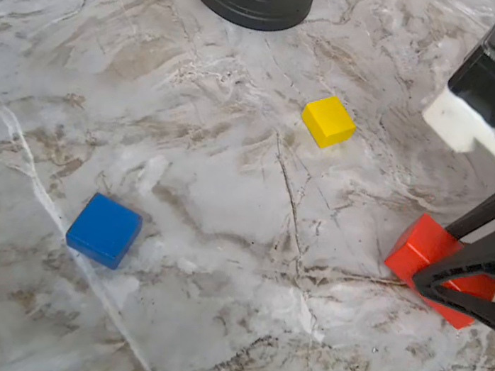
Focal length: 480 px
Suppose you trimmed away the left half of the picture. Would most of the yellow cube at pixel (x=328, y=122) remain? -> Yes.
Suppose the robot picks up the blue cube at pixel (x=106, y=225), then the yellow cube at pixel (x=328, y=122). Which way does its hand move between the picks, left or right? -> Right.
